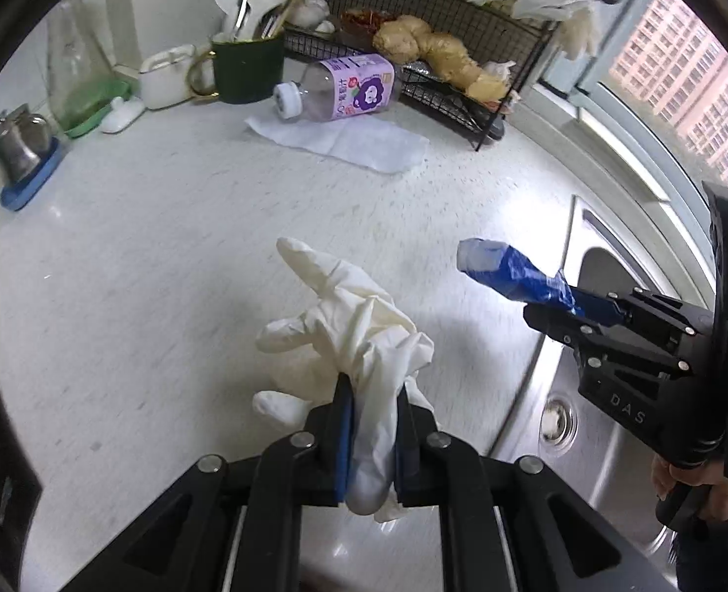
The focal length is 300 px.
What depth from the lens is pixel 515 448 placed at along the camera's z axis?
0.563ft

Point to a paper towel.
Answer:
(345, 139)

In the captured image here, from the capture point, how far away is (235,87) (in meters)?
0.26

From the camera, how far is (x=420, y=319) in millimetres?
209

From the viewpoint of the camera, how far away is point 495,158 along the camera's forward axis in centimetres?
31.6

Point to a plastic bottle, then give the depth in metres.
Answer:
(340,90), 0.246 metres

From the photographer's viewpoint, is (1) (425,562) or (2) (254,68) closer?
(1) (425,562)

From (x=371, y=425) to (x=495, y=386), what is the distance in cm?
14.2

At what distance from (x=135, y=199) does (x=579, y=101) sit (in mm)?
594

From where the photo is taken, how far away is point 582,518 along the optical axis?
0.141 ft

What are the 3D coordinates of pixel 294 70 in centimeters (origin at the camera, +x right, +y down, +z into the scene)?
(-9.8, -31.7, 33.1)

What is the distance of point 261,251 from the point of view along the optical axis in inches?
8.16

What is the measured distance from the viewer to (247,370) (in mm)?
170

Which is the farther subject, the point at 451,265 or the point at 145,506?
the point at 451,265

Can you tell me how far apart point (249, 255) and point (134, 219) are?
0.382 feet

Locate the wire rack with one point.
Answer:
(459, 98)

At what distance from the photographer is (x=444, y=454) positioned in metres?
0.07

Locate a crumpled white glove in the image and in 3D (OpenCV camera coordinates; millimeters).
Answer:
[359,327], at (-2, 12, 118)

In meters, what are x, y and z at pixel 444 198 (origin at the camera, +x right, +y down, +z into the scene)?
(0.074, -0.091, 0.264)

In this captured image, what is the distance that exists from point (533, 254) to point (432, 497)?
0.26 m

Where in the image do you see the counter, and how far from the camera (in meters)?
(167, 268), 0.185 meters
